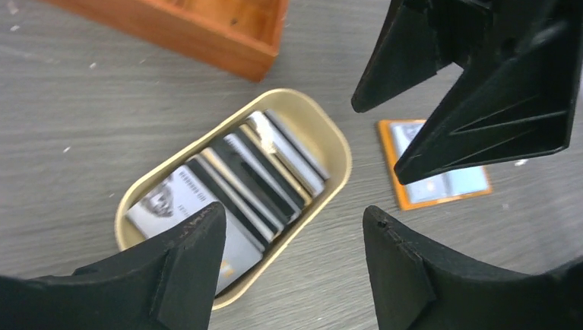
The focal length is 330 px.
camera proximity point (163, 128) vs point (371, 50): point (163, 128)
nearer of point (537, 260) and point (410, 158): point (410, 158)
distance from camera to point (496, 312) (mm): 49
estimated depth of point (376, 169) (mm): 348
camera-to-point (481, 234) distance (mm): 384
point (163, 128) to point (371, 50) dist (mm): 262
